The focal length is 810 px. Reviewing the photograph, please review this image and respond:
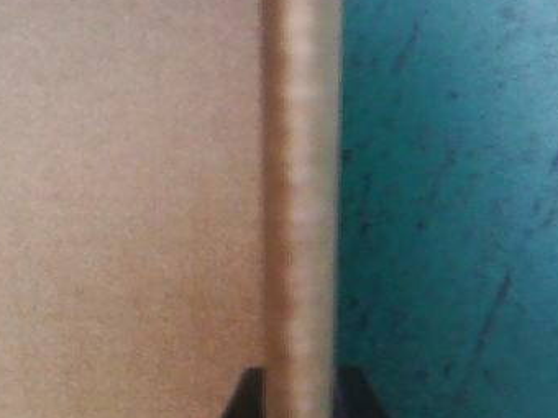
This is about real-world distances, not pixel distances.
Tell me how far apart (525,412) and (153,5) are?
13.2 centimetres

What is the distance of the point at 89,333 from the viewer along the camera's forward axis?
6.77 inches

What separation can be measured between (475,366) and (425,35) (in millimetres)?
88

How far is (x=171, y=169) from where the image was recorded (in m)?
0.161

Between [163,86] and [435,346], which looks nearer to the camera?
[163,86]

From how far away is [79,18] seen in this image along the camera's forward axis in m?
0.158

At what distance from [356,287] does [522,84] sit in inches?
2.69

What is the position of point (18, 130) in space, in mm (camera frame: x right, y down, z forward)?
(-52, -16, 165)

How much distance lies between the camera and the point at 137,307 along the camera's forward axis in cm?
16.9

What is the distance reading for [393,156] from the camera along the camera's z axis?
8.57 inches

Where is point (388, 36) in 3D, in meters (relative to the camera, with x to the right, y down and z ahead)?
(0.030, -0.047, 0.220)

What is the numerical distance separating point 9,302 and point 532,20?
0.144 meters

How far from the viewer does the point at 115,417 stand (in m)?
0.175

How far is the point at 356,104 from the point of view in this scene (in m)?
0.222

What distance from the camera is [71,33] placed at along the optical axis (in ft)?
0.522

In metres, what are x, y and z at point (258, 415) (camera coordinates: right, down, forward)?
(-0.003, 0.026, 0.102)

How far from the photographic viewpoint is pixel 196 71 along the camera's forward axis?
156mm

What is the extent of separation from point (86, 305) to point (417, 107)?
0.333 feet

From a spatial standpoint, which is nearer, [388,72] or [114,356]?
[114,356]

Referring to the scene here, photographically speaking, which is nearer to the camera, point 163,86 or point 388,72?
point 163,86

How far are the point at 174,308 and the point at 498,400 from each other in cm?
9.0
